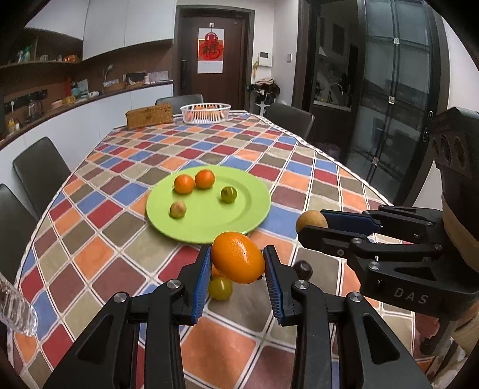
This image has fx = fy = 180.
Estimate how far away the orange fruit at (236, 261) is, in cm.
11.5
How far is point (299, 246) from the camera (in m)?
0.262
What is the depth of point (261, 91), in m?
1.858
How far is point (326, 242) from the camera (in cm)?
11.3
